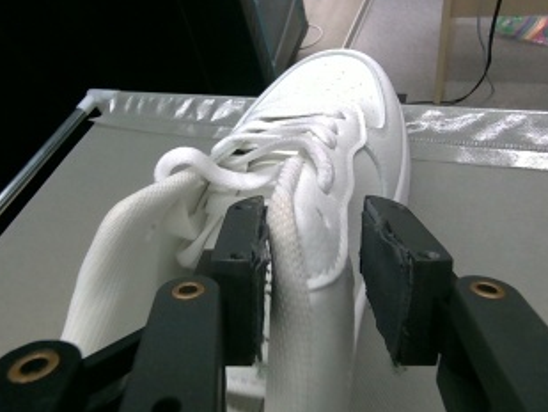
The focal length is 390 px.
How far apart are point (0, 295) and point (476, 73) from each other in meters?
1.64

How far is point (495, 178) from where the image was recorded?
204 mm

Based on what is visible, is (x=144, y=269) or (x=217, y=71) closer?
(x=144, y=269)

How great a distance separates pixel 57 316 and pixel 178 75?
1.10 m

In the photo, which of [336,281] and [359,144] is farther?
[359,144]

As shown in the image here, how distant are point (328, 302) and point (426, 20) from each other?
2.07 meters

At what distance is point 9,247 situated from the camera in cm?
26.7

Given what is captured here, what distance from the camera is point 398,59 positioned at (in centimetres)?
166.8

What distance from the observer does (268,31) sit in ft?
4.78

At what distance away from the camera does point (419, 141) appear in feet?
0.74

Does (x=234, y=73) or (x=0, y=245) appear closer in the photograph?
(x=0, y=245)

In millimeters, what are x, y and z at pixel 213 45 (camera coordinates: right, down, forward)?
(-189, -506, 1218)

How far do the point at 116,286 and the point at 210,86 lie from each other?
4.215ft

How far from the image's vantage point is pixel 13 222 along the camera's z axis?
0.926 feet

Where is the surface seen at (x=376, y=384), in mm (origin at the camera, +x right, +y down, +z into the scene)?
(43, 74, 159)

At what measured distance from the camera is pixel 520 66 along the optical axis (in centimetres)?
143.6

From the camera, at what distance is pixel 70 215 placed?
0.27m
